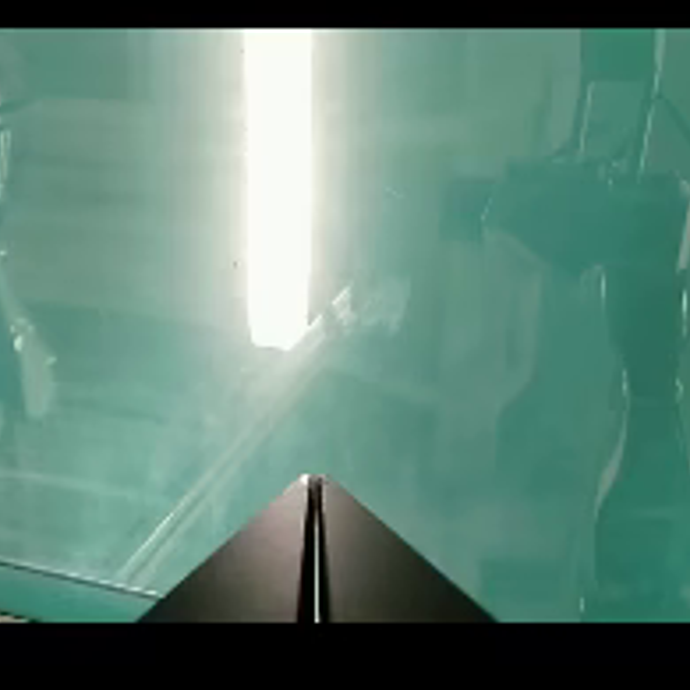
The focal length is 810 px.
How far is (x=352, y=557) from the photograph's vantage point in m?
0.124

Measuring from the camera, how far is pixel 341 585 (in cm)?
12.1

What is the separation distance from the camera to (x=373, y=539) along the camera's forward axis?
0.131 m

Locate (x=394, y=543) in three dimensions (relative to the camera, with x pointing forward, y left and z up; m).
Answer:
(0.131, -0.008, -0.032)

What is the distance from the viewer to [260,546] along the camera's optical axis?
5.04 inches

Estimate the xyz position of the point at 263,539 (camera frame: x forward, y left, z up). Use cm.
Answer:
(13.1, 1.3, -3.2)

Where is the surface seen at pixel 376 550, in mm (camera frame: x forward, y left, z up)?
(127, -5, -32)

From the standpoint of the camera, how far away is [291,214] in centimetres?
31.4

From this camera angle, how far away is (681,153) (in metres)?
0.279

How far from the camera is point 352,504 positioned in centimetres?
14.9

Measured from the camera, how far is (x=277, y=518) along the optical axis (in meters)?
0.142

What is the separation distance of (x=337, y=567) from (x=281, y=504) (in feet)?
0.091

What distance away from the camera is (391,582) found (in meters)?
0.115
